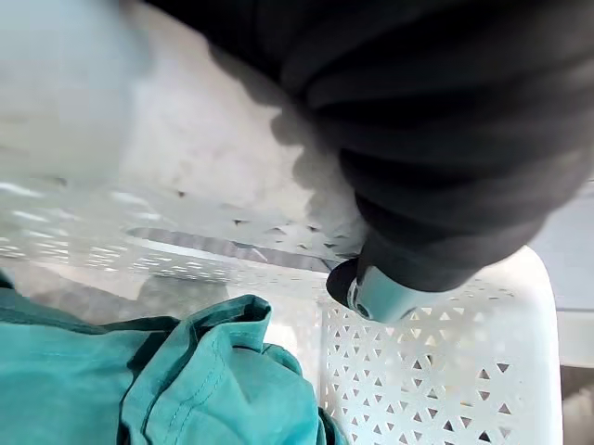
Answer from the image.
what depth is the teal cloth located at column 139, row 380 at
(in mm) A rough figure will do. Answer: 137 mm
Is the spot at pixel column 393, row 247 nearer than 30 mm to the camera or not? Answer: No
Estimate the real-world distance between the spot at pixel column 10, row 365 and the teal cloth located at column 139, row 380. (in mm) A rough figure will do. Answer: 51 mm
